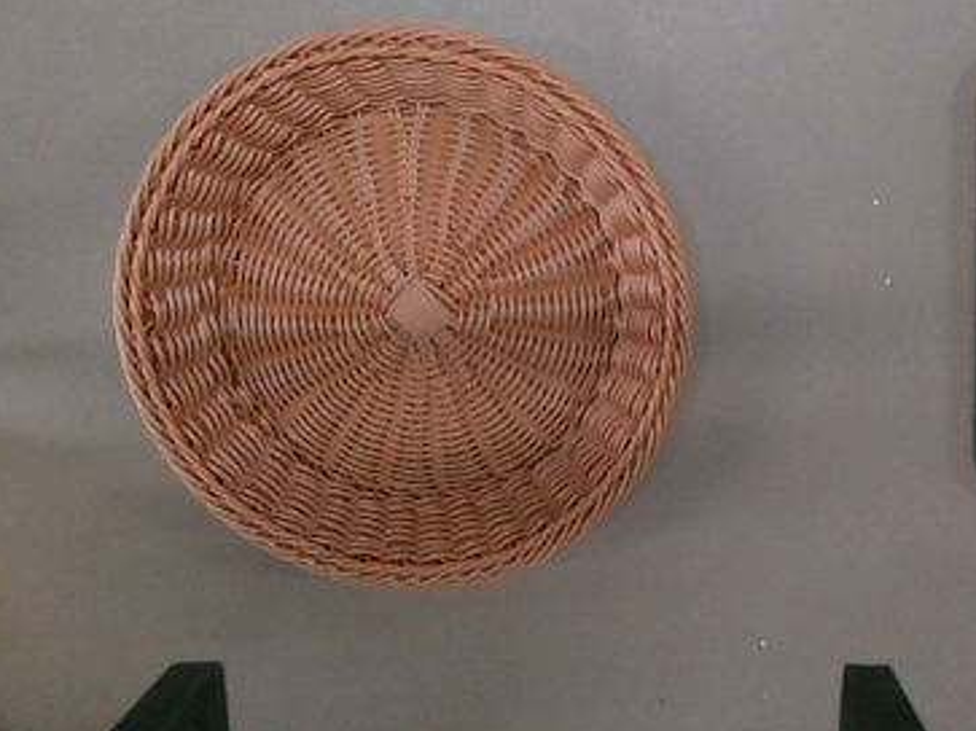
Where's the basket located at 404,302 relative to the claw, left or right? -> left
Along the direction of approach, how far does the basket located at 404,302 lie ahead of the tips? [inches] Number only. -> 16.5
